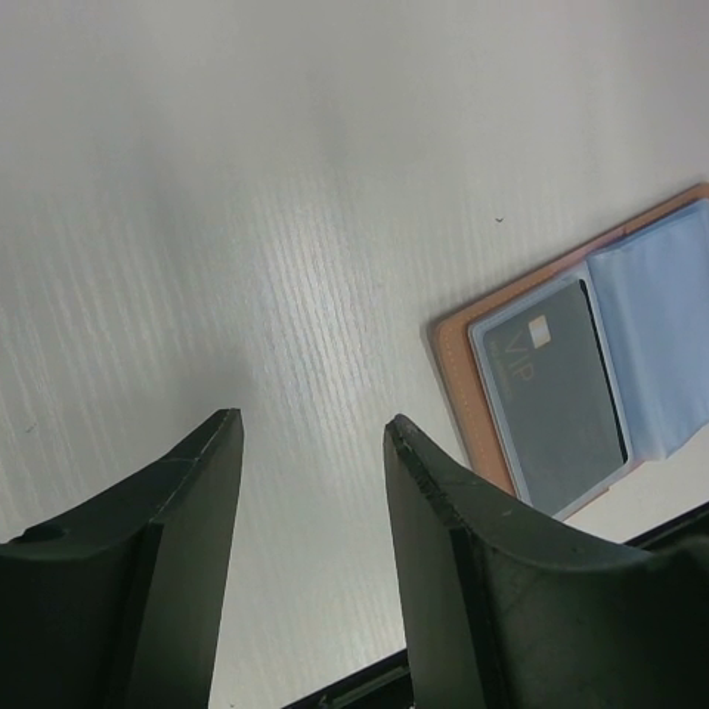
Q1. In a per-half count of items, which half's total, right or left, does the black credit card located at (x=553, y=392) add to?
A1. right

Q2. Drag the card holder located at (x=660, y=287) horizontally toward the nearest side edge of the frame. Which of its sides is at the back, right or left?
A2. left

